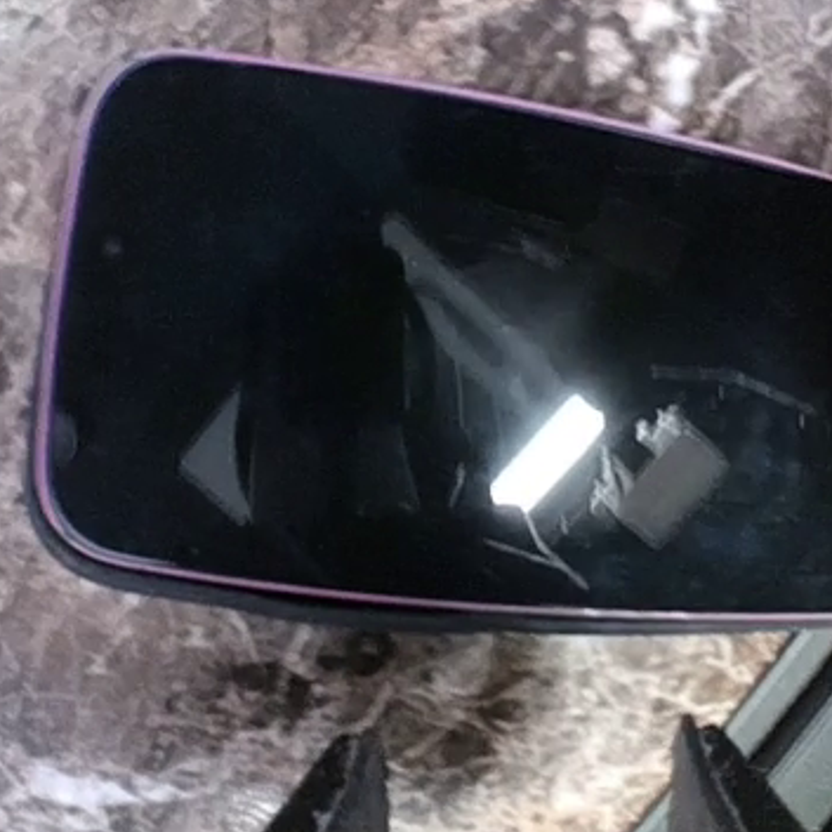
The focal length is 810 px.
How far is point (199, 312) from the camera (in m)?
0.100
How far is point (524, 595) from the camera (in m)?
0.108
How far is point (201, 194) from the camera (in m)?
0.100
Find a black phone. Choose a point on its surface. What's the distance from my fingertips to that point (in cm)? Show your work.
Where the fingertips would meet: at (530, 766), depth ≈ 9.2 cm
Black phone: at (406, 357), depth ≈ 10.6 cm
Forward = object depth − fingertip depth = 10.6 − 9.2 = 1.4 cm
Right of the fingertips ≈ -1.6 cm
Down from the fingertips ≈ -5.1 cm
Distance = √(forward² + right² + down²) = √(1.4² + (-1.6)² + (-5.1)²) = 5.5 cm
